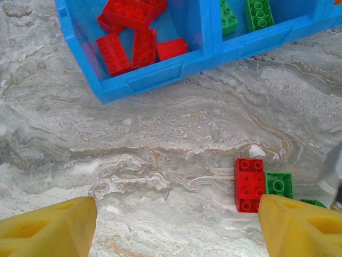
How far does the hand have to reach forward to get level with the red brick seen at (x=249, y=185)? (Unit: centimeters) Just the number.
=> 12.9
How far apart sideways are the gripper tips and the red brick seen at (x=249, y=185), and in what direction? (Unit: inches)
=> 3.5 to the right
